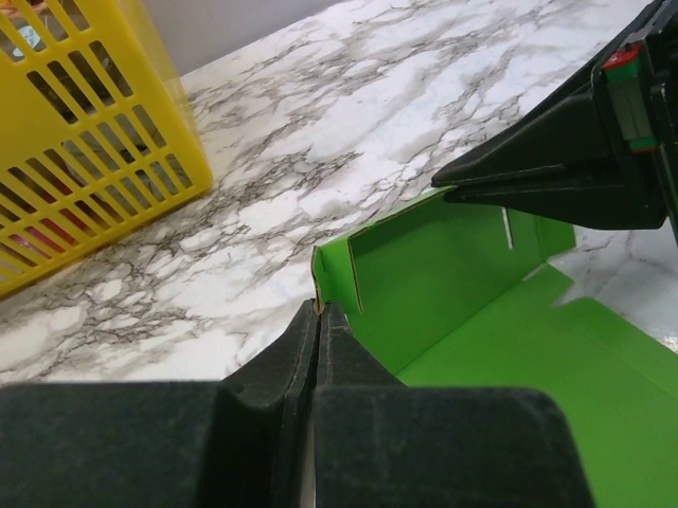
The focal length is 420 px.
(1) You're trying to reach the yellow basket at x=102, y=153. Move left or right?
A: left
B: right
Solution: A
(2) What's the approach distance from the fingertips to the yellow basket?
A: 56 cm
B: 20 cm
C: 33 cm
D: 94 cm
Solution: B
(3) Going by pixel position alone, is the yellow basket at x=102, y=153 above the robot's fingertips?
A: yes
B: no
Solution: A
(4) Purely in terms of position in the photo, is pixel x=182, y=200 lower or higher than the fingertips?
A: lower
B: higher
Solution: B
